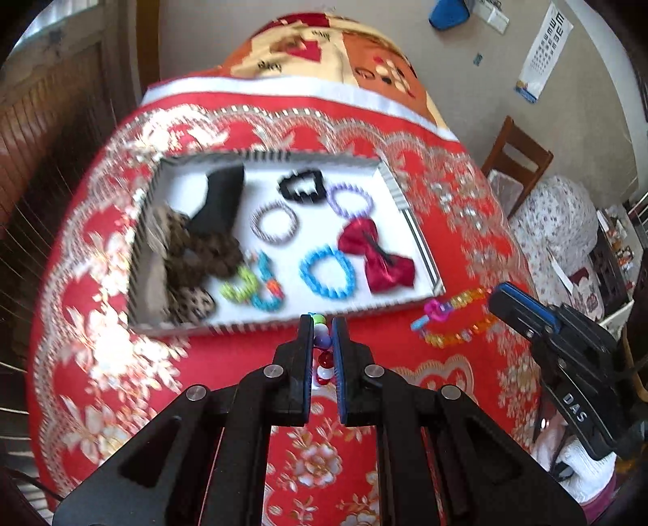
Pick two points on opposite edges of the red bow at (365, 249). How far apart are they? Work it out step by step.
Physical span ≈ 9.2 cm
Opposite edges: (344, 228), (400, 284)
Span in the image = √((400 − 344)² + (284 − 228)²) = 79 px
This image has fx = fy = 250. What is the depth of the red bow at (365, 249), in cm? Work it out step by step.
Depth = focal length × physical span / span in the image = 250 × 9.2 / 79 = 29.1 cm
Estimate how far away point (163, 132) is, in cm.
31.2
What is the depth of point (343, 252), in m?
0.289
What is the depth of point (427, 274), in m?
0.285
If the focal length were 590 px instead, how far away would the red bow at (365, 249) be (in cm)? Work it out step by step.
Depth = focal length × physical span / span in the image = 590 × 9.2 / 79 = 68.7 cm
